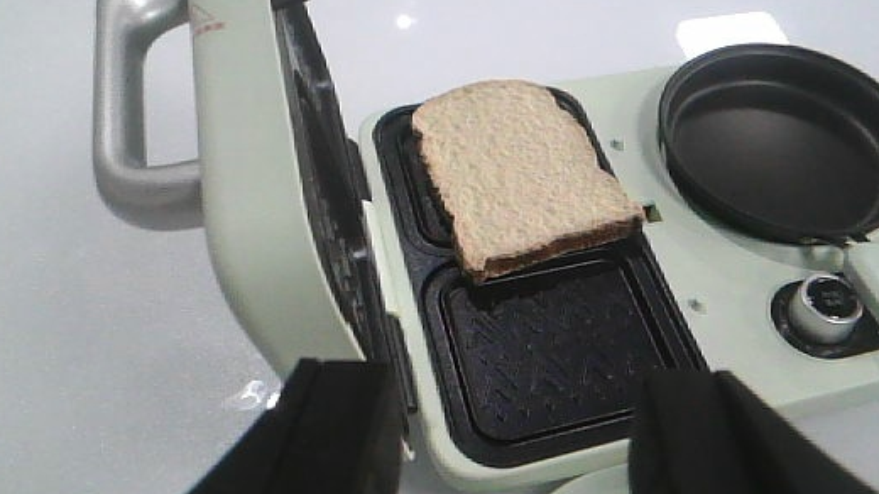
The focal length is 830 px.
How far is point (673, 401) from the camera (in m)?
0.105
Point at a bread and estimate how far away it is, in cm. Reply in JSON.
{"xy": [528, 197], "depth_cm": 46.8}
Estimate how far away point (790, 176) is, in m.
0.520
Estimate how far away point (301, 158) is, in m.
0.261
